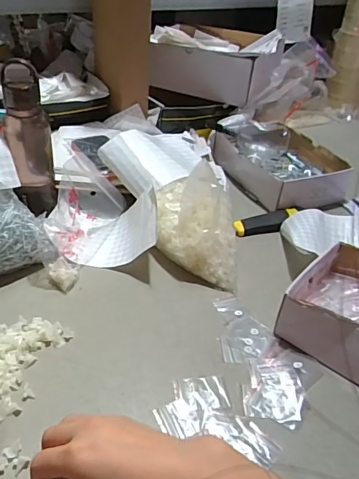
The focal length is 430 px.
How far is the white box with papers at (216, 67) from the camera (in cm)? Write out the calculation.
Opposite edges: (149, 57), (279, 64)
Real span: about 30.2 cm
Span in the image = sqrt((279 - 149)^2 + (64 - 57)^2) = 130 px
Depth = focal length * real span / span in the image = 430 * 30.2 / 130 = 99.9 cm
